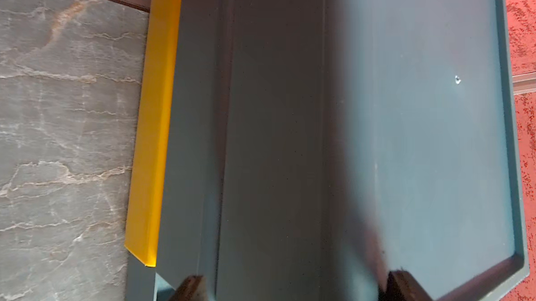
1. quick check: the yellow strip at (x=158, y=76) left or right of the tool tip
left
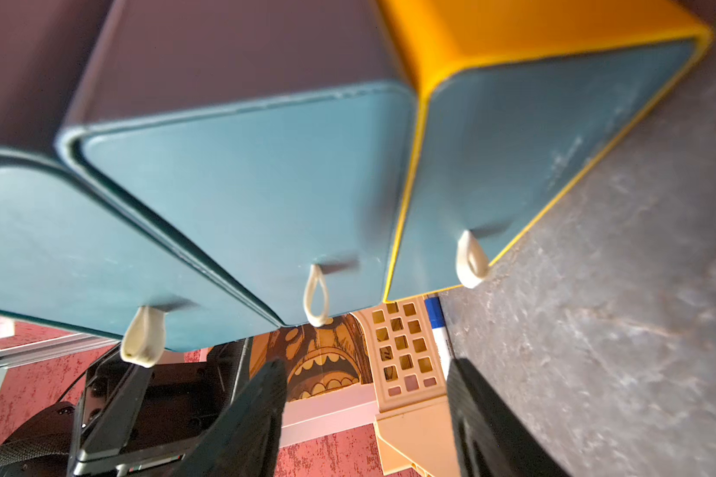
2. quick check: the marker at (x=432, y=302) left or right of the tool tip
right
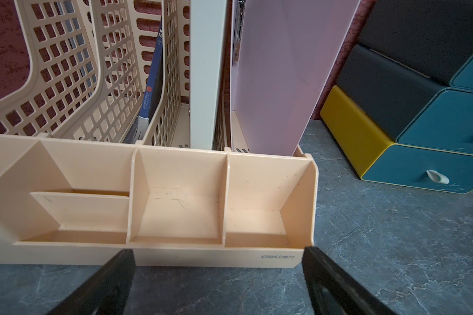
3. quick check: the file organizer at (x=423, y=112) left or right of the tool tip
right
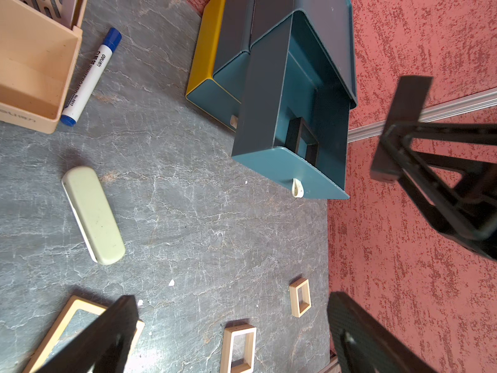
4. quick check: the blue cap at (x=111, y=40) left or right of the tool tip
left
